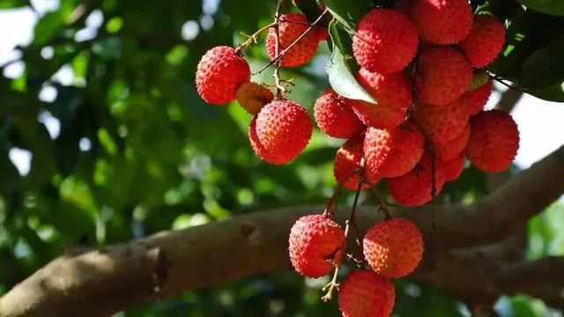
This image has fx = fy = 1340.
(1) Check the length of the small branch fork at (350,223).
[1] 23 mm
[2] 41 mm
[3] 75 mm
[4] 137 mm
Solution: [3] 75 mm
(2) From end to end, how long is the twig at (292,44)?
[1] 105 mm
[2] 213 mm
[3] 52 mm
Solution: [3] 52 mm
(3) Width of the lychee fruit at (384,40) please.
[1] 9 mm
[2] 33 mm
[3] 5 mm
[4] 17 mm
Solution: [2] 33 mm
